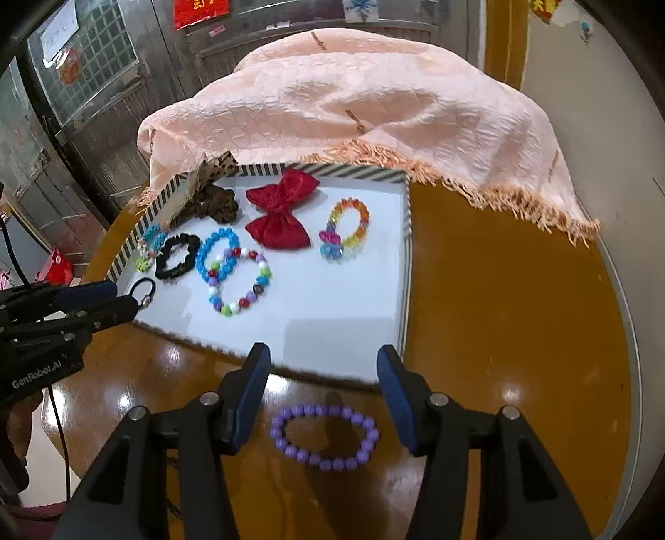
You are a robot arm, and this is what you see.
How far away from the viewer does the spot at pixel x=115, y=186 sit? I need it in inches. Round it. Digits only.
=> 34
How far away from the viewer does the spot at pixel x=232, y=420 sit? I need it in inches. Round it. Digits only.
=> 3
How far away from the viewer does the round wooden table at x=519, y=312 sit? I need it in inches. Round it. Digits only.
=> 7
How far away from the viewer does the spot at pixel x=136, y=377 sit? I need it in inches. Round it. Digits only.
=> 8
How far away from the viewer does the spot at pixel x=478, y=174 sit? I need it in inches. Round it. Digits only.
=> 10
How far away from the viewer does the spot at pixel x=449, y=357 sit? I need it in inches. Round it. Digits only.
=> 7
